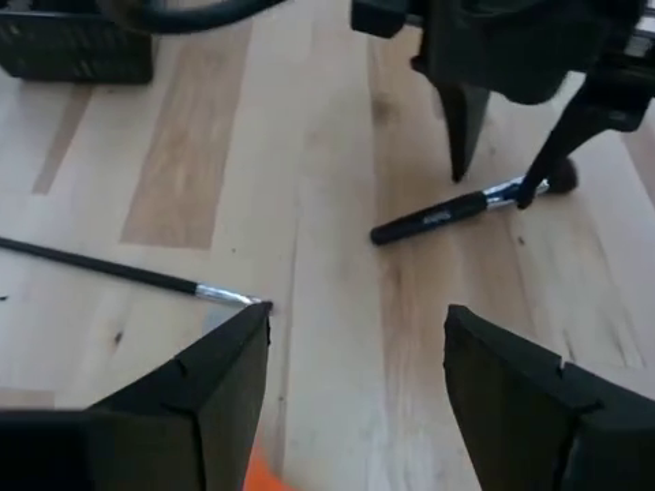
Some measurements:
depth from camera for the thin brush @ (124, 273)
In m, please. 0.209
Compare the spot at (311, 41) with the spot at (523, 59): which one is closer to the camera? spot at (523, 59)
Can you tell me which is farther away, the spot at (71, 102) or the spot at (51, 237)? spot at (71, 102)
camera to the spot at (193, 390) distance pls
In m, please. 0.063
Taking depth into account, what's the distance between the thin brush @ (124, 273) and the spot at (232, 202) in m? 0.067
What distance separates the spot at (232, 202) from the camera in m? 0.241
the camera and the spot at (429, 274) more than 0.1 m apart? yes
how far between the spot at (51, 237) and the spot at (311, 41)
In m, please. 0.223
